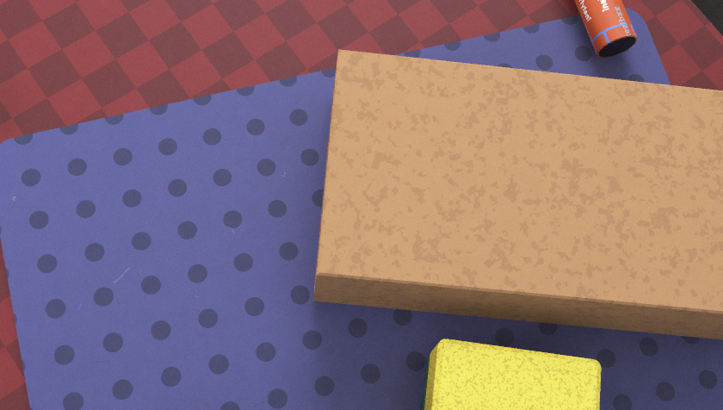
### camera to the spot at (313,113) distance pls
Measure in meters. Digits only.
0.408

### Depth reading at the spot at (26,266)? Measure in meters. Digits only.
0.378

### For this image, determine the depth of the spot at (580,20). Measure in meters. Digits only.
0.432

### Give me the range from the camera to the spot at (377,112). Measure in meters. Digits only.
0.364

### camera to the spot at (205,243) distance pls
Measure in meters. Digits only.
0.386

### Given 0.6 metres, is the spot at (710,222) nearer the camera than that? Reply YES or NO.
YES

### Looking at this photo, what's the depth of the spot at (396,302)? Measure in meters. Digits only.
0.373

